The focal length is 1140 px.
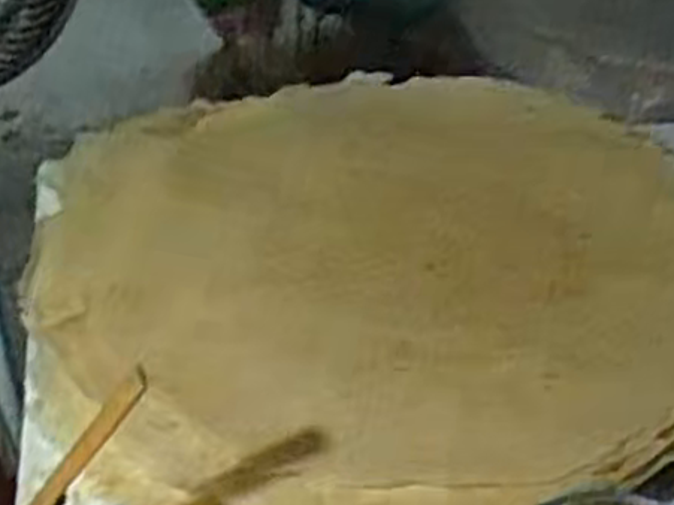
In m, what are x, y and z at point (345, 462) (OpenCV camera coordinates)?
(0.007, 0.165, 0.892)

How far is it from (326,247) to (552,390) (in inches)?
10.76

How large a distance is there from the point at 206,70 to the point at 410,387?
1.507 meters

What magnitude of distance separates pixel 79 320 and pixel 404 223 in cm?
33.1

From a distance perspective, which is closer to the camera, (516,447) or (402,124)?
(516,447)

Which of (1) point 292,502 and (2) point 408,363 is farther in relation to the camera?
(2) point 408,363

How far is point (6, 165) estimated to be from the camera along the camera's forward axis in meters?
2.648

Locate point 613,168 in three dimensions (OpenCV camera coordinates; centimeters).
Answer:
(29.5, -9.0, 122.1)

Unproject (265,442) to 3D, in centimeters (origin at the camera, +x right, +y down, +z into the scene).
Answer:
(-5.9, 15.6, 93.1)

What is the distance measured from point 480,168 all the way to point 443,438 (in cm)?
35.7

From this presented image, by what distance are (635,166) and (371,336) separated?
40.2 centimetres

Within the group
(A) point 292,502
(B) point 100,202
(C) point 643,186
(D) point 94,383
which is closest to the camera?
(A) point 292,502

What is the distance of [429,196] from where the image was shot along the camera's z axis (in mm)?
1164

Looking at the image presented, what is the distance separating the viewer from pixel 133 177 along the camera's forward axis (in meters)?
1.138

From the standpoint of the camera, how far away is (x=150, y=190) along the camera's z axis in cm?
113.0

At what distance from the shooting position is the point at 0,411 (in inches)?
59.70

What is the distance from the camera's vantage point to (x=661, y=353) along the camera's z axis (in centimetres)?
105.0

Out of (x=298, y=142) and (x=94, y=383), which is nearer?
(x=94, y=383)

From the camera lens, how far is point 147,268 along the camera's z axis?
106.1cm

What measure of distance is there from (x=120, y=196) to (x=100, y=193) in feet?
0.062

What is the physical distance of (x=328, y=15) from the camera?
231.1 centimetres

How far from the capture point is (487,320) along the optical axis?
1.041 meters

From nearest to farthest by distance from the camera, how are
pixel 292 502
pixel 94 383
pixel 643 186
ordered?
pixel 292 502, pixel 94 383, pixel 643 186
